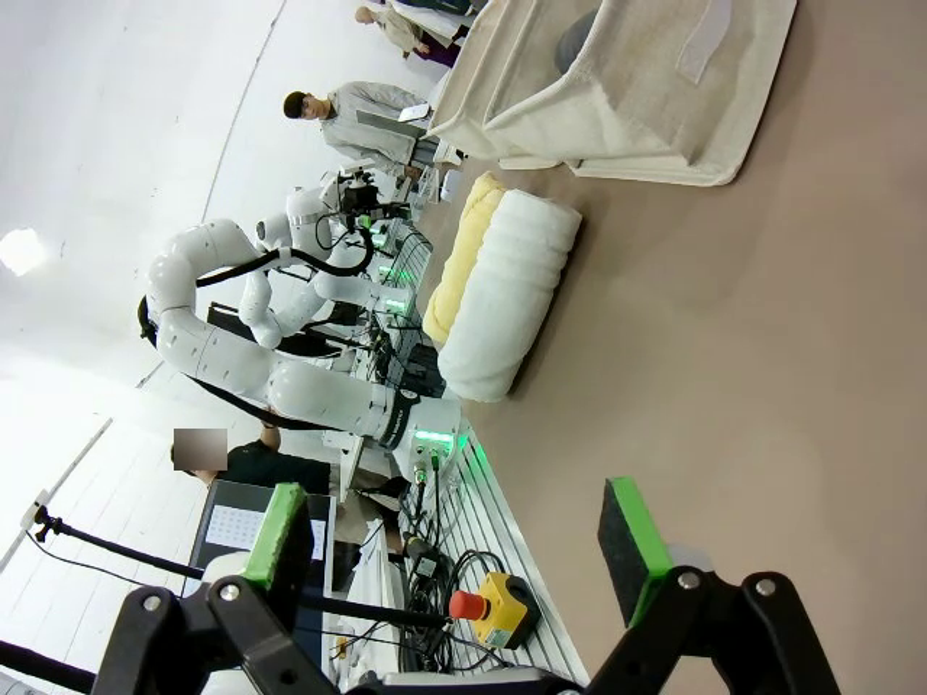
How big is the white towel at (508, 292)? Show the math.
Actual span: about 20.5 cm
Edges: (468, 399), (544, 200)
Span in the image = sqrt((544 - 468)^2 + (399 - 200)^2) = 213 px
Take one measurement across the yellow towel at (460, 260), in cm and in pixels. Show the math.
Actual span: about 21.5 cm
Edges: (431, 336), (493, 176)
Span in the image = sqrt((493 - 431)^2 + (336 - 176)^2) = 172 px
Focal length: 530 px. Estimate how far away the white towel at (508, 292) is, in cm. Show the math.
Depth = focal length * actual span / span in the image = 530 * 20.5 / 213 = 51.0 cm
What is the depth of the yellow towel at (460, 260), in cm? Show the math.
Depth = focal length * actual span / span in the image = 530 * 21.5 / 172 = 66.2 cm
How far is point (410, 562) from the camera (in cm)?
106.4
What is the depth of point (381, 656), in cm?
101.8
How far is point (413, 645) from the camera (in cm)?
89.2
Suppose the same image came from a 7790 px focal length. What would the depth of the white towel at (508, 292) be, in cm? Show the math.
Depth = focal length * actual span / span in the image = 7790 * 20.5 / 213 = 749.7 cm
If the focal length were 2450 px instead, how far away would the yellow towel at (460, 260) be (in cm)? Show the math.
Depth = focal length * actual span / span in the image = 2450 * 21.5 / 172 = 306.2 cm
